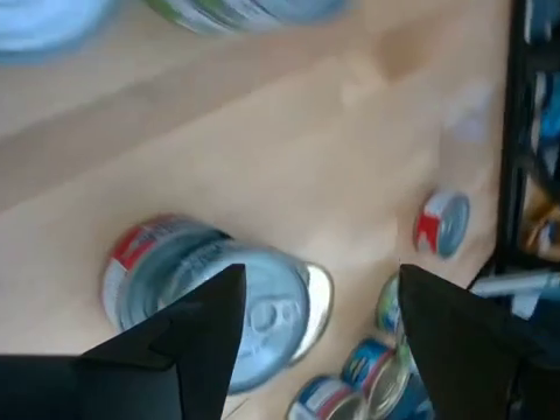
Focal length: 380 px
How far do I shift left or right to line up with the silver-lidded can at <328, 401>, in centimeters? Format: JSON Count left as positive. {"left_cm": -2.5}
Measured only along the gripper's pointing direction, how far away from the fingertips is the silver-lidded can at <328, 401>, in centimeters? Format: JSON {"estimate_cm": 18.4}
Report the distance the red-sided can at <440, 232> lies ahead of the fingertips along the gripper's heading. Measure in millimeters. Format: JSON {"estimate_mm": 314}
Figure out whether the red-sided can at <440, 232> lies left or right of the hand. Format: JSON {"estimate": "right"}
